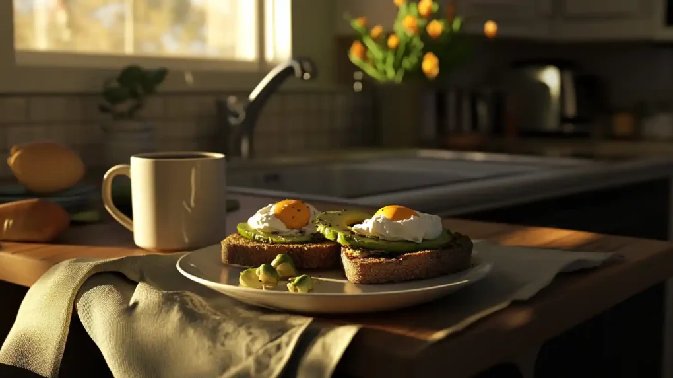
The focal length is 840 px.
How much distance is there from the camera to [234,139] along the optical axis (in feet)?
7.07

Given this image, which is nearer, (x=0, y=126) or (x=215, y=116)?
(x=0, y=126)

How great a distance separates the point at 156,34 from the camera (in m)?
2.25

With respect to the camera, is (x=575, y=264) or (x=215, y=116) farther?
(x=215, y=116)

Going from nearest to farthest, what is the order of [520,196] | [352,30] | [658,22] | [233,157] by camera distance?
[520,196] → [233,157] → [352,30] → [658,22]

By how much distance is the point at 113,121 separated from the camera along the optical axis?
194 centimetres

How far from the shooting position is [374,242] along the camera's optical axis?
767 mm

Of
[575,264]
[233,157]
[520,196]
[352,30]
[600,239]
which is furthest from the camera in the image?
[352,30]

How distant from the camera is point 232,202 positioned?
1.28 m

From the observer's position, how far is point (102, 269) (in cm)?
83

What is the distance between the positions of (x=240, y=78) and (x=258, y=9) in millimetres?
272

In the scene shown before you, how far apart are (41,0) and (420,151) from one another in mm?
1131

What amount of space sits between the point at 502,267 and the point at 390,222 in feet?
0.46

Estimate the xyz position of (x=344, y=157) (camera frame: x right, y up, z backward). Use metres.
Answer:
(0.02, 0.09, -2.30)

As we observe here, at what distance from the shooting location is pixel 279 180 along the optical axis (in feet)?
6.79

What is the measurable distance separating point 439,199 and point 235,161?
0.69 m

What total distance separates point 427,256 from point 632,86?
3077 mm

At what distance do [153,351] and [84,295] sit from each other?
136 millimetres

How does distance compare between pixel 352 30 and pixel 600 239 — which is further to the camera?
pixel 352 30

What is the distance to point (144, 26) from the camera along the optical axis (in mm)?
2217

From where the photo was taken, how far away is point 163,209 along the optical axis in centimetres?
96

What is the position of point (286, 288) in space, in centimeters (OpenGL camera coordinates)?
(-4, -9, -74)

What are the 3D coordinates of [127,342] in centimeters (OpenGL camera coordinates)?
(-18, -13, -73)
